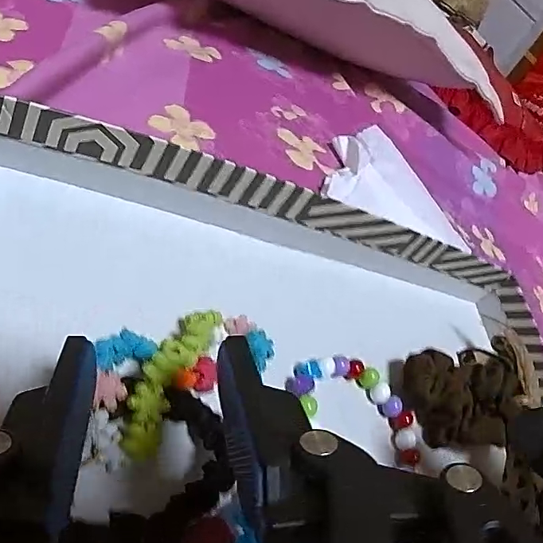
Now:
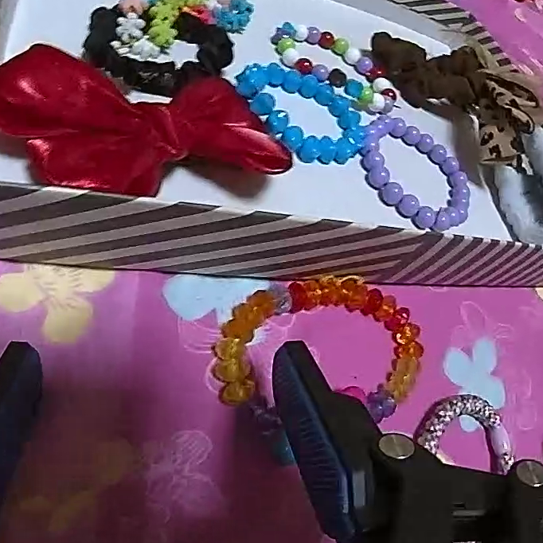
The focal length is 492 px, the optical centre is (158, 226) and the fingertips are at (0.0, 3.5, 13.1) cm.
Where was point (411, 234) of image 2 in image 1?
out of view
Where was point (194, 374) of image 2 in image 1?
out of view
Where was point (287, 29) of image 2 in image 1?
[311, 369]
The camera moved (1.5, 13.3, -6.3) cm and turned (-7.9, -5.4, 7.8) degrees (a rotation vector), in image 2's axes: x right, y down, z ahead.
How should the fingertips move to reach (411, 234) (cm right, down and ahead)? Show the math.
Match in image 1: out of view, so can't triangulate
Depth ≈ 14.1 cm
Right of the camera ≈ 8.0 cm
Down from the camera ≈ 0.3 cm
From the fingertips = (right, down, depth) - fingertips = (8.0, 0.3, 14.1) - (0.0, 3.5, 13.1) = (8.0, -3.2, 1.0) cm
If I closed now, would that point be between the fingertips? no
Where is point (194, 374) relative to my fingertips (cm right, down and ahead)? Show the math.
Match in image 1: out of view, so can't triangulate
Depth ≈ 14.0 cm
Right of the camera ≈ 1.1 cm
Down from the camera ≈ 4.4 cm
From the fingertips = (right, down, depth) - fingertips = (1.1, 4.4, 14.0) - (0.0, 3.5, 13.1) = (1.1, 0.9, 0.9) cm
If I closed now, would that point be between the fingertips? maybe
